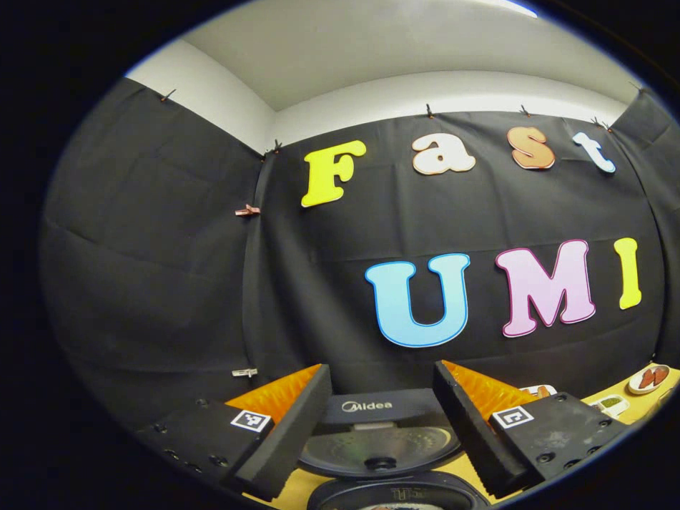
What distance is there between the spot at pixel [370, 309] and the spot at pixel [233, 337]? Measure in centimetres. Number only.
52.9
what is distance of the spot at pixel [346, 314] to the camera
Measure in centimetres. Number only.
72.1
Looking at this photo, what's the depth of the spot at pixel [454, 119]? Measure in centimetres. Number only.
76.9
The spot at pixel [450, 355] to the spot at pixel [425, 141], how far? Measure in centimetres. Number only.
90.8
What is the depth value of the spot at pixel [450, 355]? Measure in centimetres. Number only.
55.0
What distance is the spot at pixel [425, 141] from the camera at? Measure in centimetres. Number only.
79.0
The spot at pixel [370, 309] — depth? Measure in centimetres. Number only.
69.3
